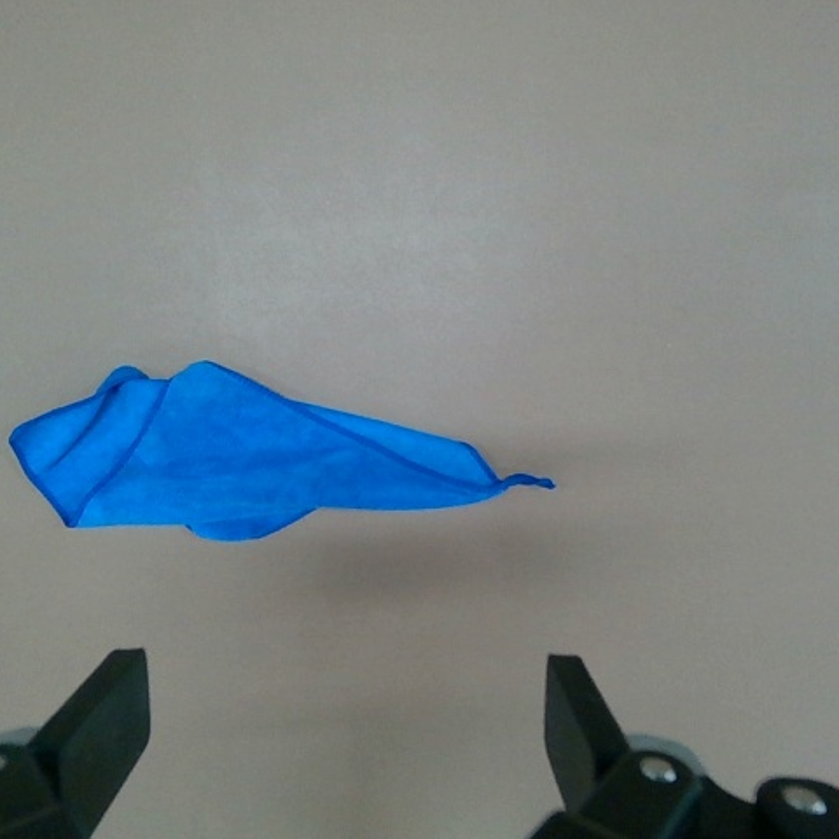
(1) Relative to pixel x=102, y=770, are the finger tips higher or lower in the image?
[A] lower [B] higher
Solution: [B]
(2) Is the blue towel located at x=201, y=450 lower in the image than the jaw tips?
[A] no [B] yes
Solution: [A]
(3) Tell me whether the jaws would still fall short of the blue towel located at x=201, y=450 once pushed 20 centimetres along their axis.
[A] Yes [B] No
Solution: [A]
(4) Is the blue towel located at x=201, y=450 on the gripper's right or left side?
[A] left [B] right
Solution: [A]
